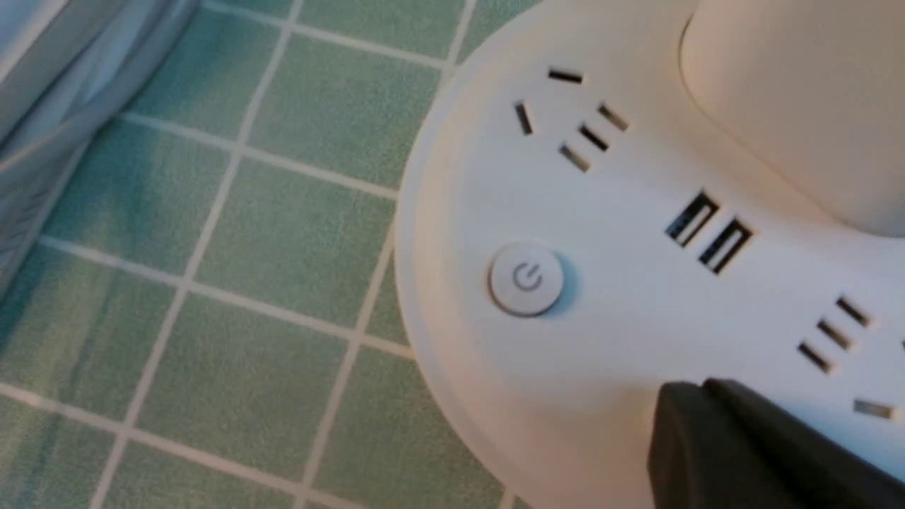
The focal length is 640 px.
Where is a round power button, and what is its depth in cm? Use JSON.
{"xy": [526, 269], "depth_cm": 13.2}
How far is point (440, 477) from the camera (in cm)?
15.3
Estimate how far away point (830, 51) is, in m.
0.101
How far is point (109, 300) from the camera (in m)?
0.165
